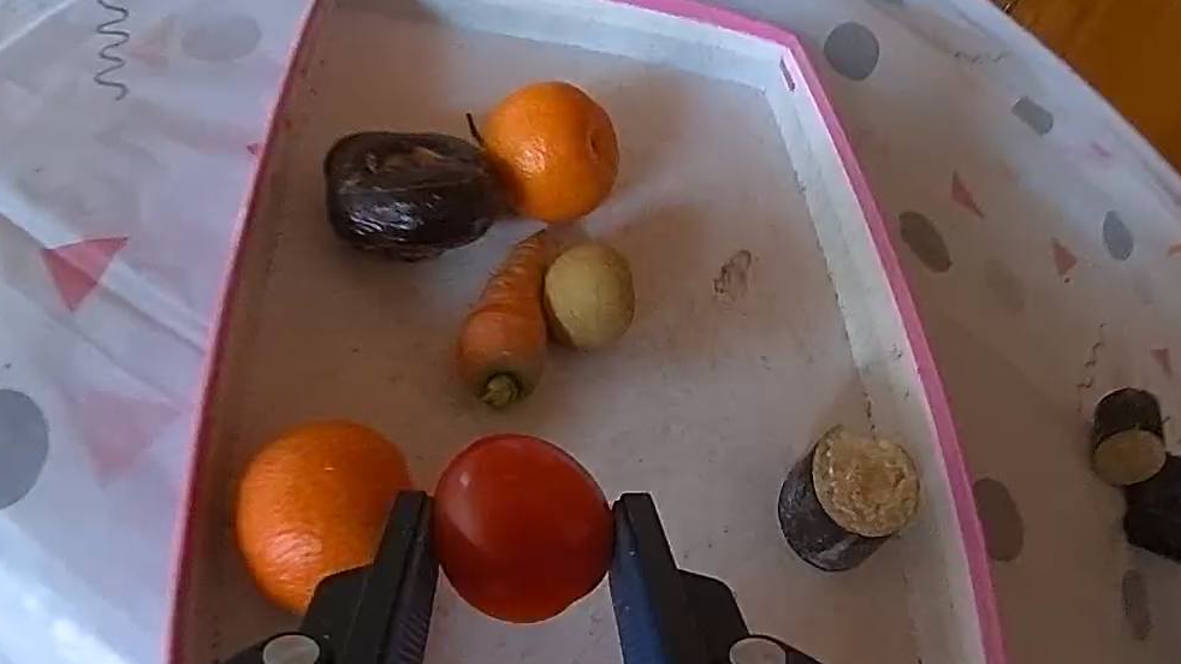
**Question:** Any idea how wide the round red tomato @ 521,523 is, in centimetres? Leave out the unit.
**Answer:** 2.7

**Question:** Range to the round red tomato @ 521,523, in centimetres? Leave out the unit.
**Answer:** 10.3

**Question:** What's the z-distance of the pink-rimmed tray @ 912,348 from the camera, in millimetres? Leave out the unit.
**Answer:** 197

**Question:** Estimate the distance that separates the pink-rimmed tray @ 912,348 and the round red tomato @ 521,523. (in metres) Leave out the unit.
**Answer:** 0.151

